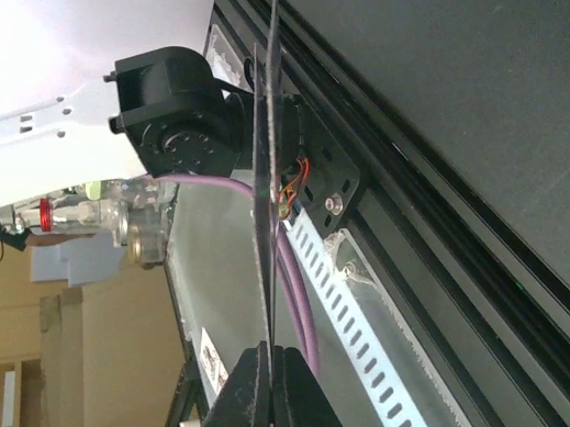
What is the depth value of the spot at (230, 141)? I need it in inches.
12.5 in
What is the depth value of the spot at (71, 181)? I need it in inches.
12.1 in
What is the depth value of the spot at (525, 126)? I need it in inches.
8.2 in
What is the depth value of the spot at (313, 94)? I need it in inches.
14.2 in
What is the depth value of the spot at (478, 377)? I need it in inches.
9.2 in
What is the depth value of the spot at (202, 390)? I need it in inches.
27.4 in
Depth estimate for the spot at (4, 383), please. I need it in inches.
122.1 in
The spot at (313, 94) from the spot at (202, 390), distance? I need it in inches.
21.2 in
